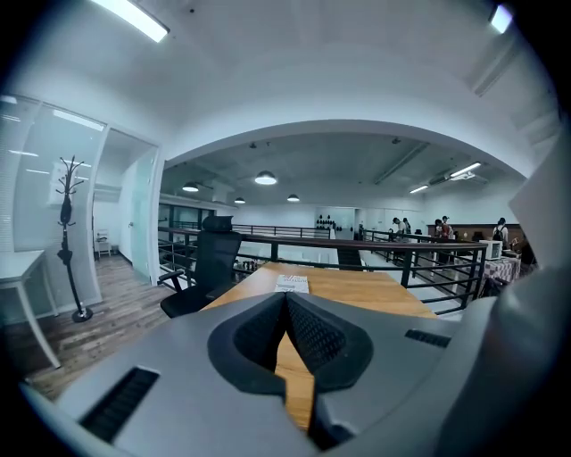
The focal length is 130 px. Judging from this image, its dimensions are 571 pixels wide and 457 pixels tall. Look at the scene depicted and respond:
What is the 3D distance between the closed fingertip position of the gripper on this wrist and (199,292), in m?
1.517

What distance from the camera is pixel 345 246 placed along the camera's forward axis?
117.9 centimetres

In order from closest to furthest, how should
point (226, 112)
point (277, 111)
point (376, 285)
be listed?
point (376, 285), point (277, 111), point (226, 112)

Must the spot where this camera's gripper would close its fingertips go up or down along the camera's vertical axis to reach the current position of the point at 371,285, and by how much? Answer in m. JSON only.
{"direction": "down", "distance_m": 0.325}

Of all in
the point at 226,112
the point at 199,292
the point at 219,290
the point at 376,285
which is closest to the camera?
the point at 376,285

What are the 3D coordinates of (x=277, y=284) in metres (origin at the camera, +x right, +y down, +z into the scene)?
(-0.054, 0.310, 0.705)

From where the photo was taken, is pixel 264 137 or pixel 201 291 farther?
pixel 264 137

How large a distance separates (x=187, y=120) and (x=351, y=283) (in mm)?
3507

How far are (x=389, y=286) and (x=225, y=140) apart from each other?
2393mm

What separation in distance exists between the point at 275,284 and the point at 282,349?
0.472 meters

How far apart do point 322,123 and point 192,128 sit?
86.97 inches

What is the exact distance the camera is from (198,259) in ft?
4.211

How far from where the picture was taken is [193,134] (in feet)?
5.728

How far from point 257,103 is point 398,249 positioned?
2.398 metres

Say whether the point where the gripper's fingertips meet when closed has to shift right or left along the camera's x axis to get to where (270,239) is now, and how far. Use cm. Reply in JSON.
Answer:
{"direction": "left", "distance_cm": 17.4}

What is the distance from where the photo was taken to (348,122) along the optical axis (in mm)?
1179

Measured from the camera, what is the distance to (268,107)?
1.374 metres

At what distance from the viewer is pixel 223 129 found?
1.554 metres

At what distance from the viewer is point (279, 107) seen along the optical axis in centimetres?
133.6

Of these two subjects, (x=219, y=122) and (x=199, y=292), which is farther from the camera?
(x=219, y=122)

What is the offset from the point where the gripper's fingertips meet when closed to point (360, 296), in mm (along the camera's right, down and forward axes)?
(391, 320, 519)

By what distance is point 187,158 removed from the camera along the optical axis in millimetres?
1949

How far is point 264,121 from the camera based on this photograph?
1.383 m

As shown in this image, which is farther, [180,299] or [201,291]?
[201,291]

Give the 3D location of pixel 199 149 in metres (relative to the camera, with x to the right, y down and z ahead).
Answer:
(-1.386, -1.242, 1.749)

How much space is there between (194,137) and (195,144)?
0.601 ft

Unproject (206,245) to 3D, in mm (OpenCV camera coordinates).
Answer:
(-845, 192, 1295)
